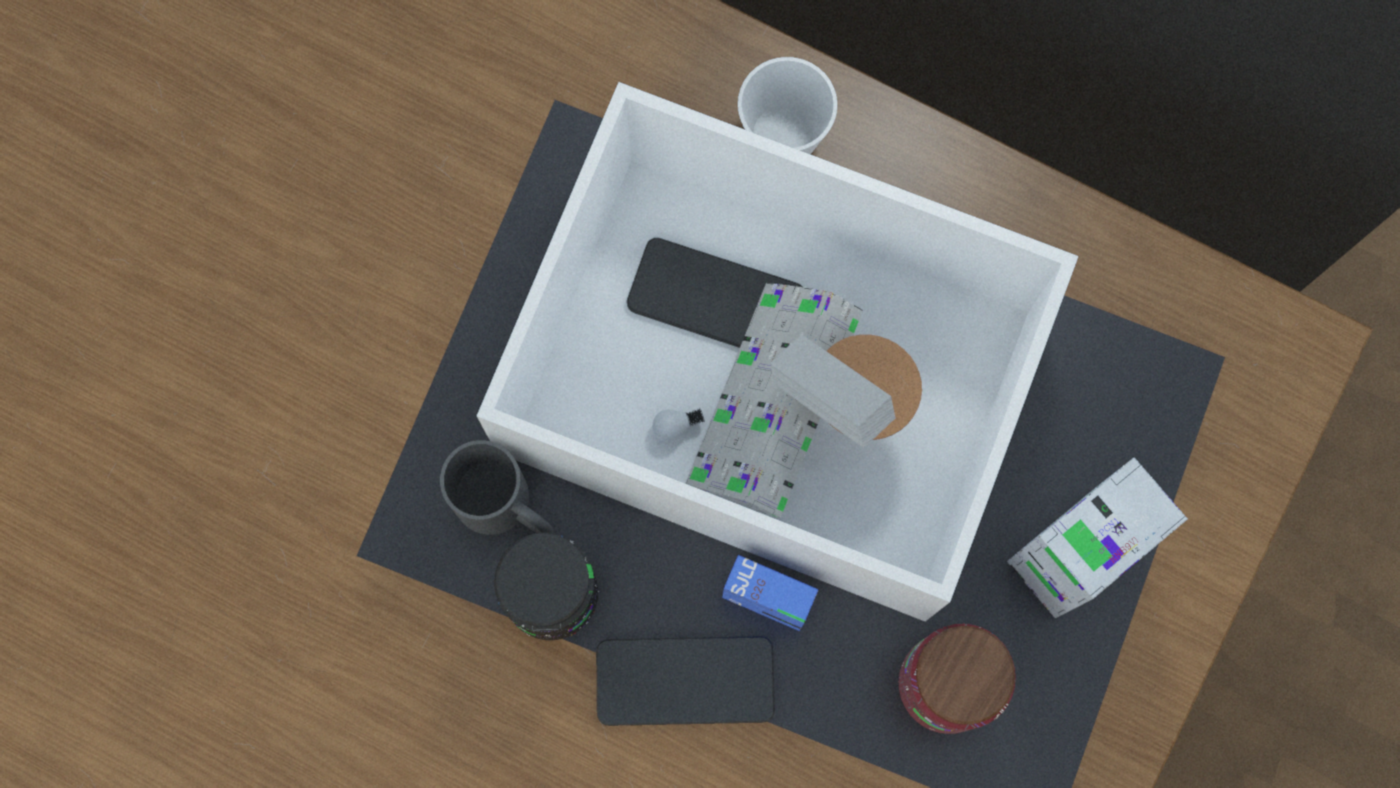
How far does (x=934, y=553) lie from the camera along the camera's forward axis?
177.7 cm

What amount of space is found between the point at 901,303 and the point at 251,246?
22.89 inches

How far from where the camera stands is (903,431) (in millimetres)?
1798

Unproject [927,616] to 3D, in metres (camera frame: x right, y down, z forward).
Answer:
(0.192, 0.188, 1.733)

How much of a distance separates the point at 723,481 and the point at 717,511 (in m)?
0.105

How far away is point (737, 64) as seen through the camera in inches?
73.57

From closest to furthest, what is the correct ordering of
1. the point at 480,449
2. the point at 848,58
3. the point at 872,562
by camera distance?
the point at 872,562 < the point at 480,449 < the point at 848,58

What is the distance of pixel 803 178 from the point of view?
1.704 m

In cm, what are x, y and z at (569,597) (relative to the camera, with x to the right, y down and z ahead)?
(-10.5, 16.4, 165.6)

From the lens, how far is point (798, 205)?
5.842 feet

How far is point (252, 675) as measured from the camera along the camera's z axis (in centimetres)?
175.7

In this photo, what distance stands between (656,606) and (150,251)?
21.73 inches

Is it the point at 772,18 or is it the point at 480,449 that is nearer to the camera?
the point at 480,449

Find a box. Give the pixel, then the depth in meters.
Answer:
(759, 412), 1.722 meters

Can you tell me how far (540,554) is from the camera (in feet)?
5.455

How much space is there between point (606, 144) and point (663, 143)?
9.6cm

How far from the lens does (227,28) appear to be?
1.873m

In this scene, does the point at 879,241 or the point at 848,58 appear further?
the point at 848,58
